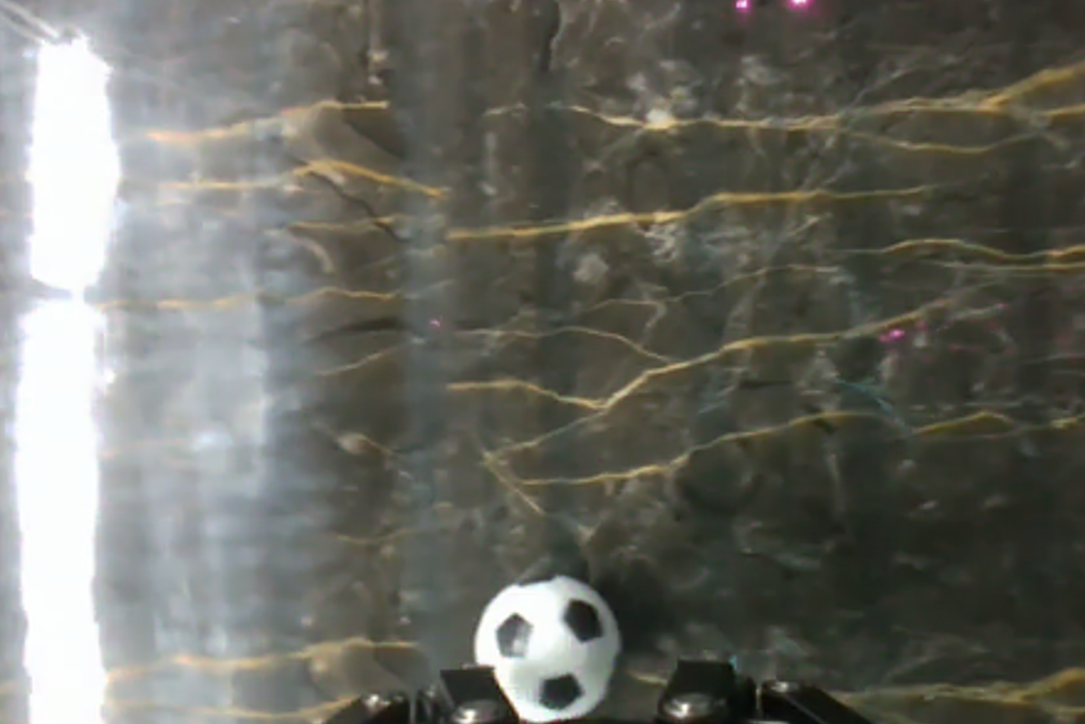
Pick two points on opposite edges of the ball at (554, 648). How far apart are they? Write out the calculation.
True size ≈ 3.5 cm
Opposite edges: (505, 590), (599, 702)
Size in the image = √((599 − 505)² + (702 − 590)²) = 146 px
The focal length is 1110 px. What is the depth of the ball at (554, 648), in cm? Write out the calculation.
Distance from the camera = focal length × true size / size in the image = 1110 × 3.5 / 146 = 26.6 cm
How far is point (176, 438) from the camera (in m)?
0.316
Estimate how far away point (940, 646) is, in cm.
28.2
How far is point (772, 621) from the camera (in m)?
0.289
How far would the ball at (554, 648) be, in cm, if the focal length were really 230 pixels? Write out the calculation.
Distance from the camera = focal length × true size / size in the image = 230 × 3.5 / 146 = 5.5 cm
